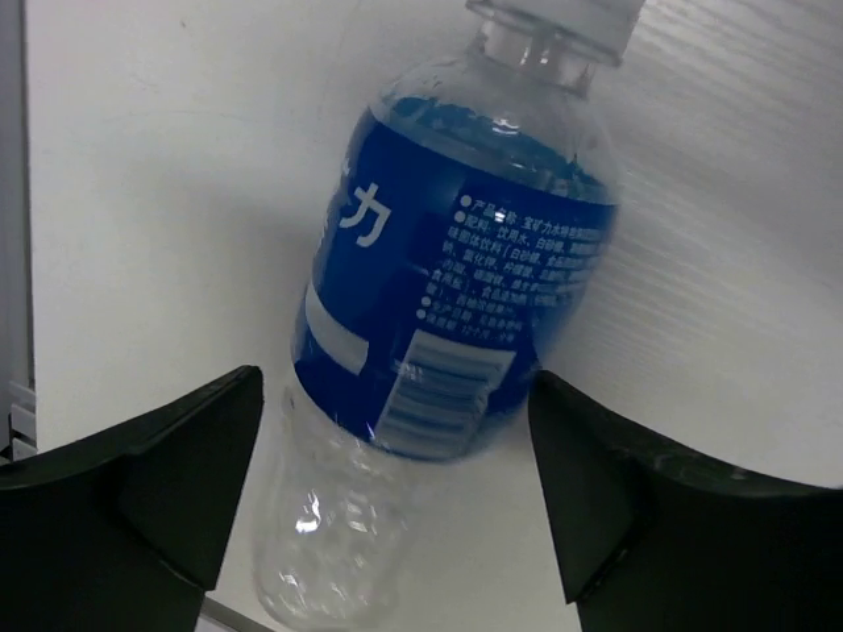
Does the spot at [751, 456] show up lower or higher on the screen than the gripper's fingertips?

lower

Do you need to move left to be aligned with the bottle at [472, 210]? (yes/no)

no

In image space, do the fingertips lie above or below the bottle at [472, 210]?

below

